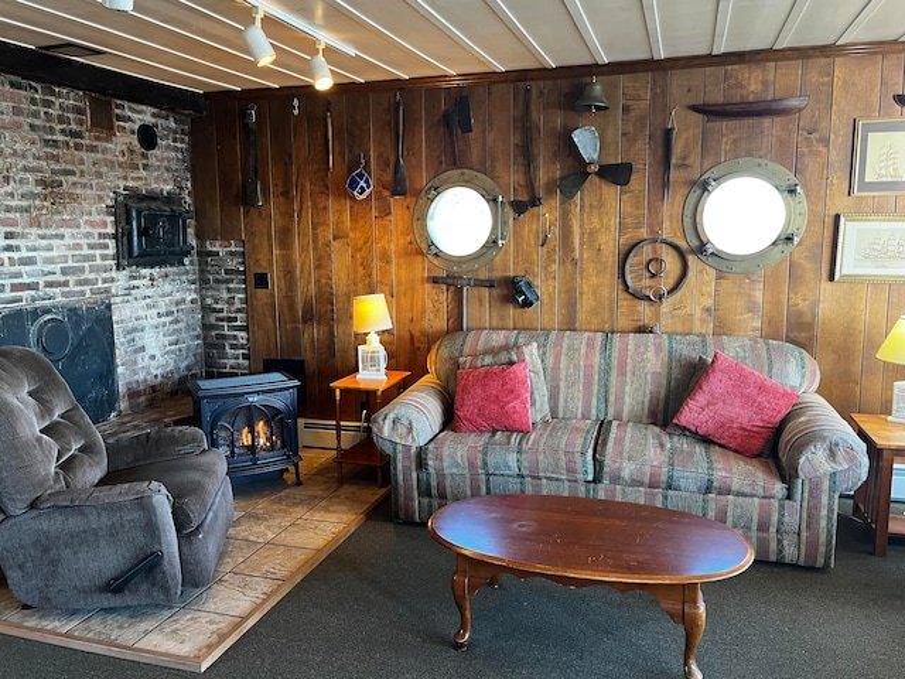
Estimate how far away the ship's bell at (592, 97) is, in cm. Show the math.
Edges: (592, 76), (592, 113)
Real size ≈ 19.0 cm
Size in pixels = 113 - 76 = 37 px
Focal length ≈ 730 px
Depth = focal length × real size / size in pixels = 730 × 19.0 / 37 = 374.9 cm
